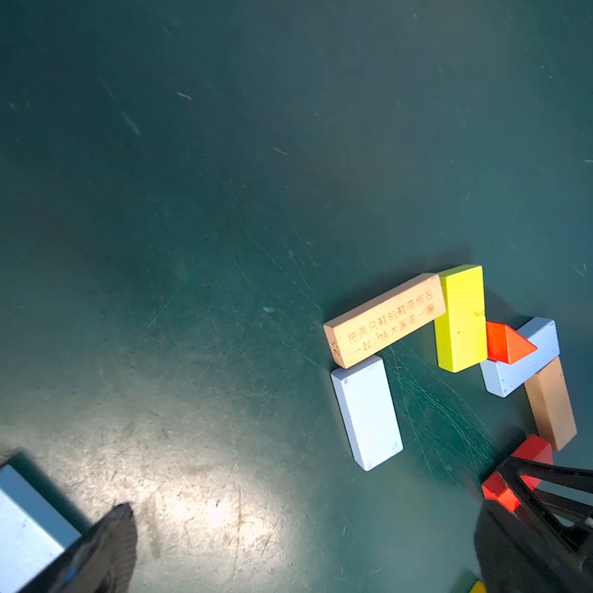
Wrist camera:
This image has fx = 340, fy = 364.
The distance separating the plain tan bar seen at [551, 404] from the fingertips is 24.5 cm.
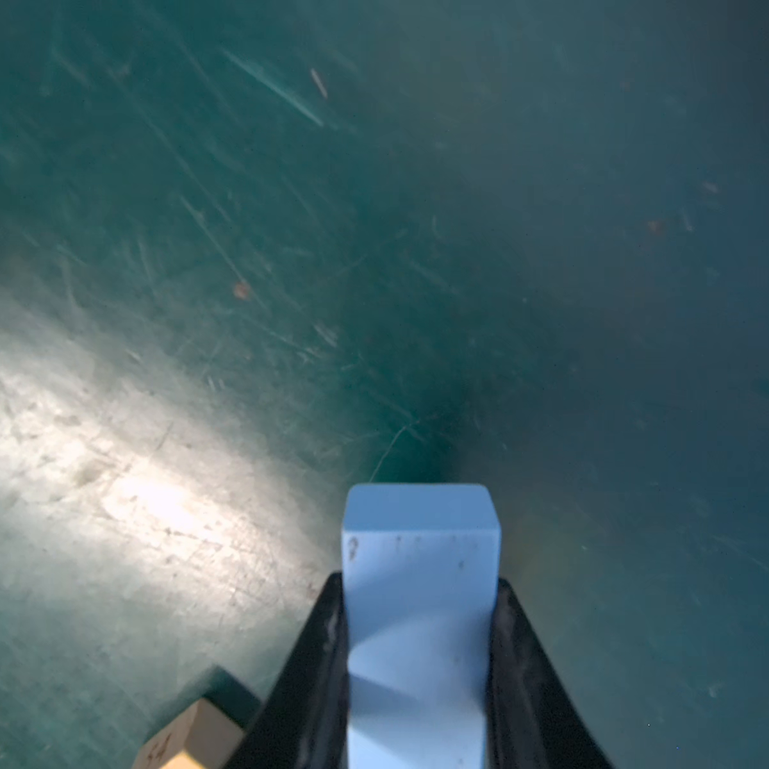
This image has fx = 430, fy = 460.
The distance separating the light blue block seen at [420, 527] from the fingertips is 2.9 cm.
